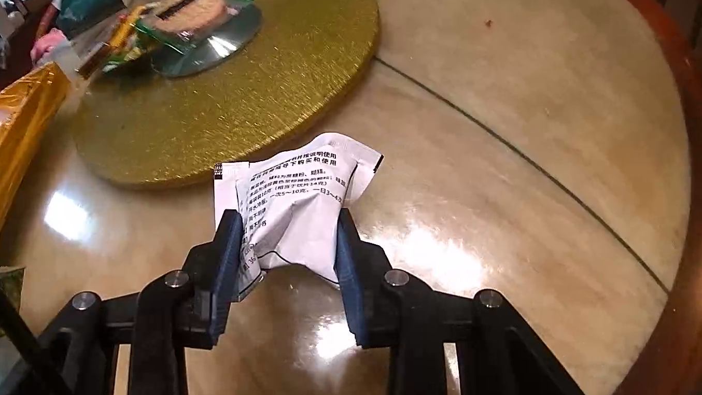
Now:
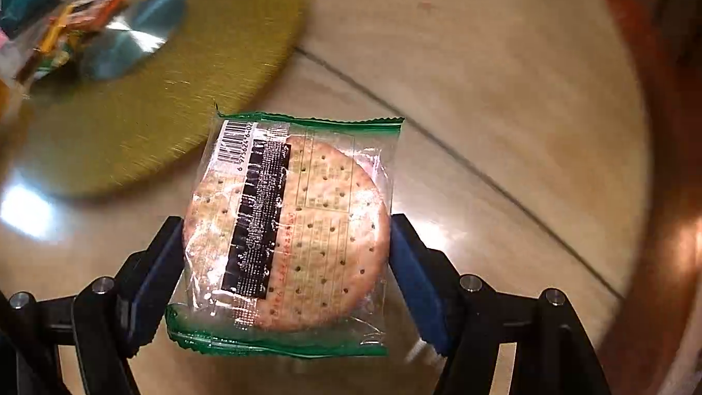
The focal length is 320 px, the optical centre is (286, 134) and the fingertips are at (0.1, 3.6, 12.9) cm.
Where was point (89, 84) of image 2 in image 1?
[159, 81]
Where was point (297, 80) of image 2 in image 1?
[377, 86]
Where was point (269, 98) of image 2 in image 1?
[351, 101]
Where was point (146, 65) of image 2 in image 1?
[223, 66]
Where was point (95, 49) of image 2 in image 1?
[165, 49]
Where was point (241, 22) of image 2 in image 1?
[319, 31]
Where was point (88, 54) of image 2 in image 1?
[158, 53]
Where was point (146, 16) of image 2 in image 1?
[219, 22]
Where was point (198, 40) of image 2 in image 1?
[276, 45]
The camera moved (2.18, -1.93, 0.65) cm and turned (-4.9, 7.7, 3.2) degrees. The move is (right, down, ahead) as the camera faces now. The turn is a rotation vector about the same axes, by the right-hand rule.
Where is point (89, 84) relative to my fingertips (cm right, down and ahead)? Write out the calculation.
Match in image 1: (159, 81)
Lens distortion: too large to triangulate
Depth by eye ≈ 24.2 cm
Right of the camera ≈ -17.4 cm
Down from the camera ≈ -4.4 cm
From the fingertips = (right, down, depth) - fingertips = (-17.4, -4.4, 24.2) - (0.1, 3.6, 12.9) = (-17.5, -8.0, 11.3) cm
If I closed now, would that point be between the fingertips? no
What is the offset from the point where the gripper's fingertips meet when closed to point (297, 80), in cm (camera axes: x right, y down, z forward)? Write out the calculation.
Match in image 1: (377, 86)
Lens distortion: small
With the camera's turn undone = (377, 86) rotated by (4.9, -7.7, -3.2) degrees = (330, 56)
Shift in x = 330 - 297 = 33 px
Pixels from centre = 330 - 286 = 44 px
Depth = (focal length * move right - pixels from centre * move ahead) / shift = (320 * 2.18 - 44 * 0.65) / 33 = (697.6 - 28.6) / 33 = 669 / 33 = 20.3 cm
Right of the camera = (x - centre x) * depth / focal length = (297 - 286) * 20.3 / 320 = 0.7 cm
Down from the camera = (y - centre y) * depth / focal length = (80 - 134) * 20.3 / 320 = -3.4 cm
From the fingertips = (right, down, depth) - fingertips = (0.7, -3.4, 20.3) - (0.1, 3.6, 12.9) = (0.6, -7.0, 7.4) cm
If I closed now, would that point be between the fingertips? no
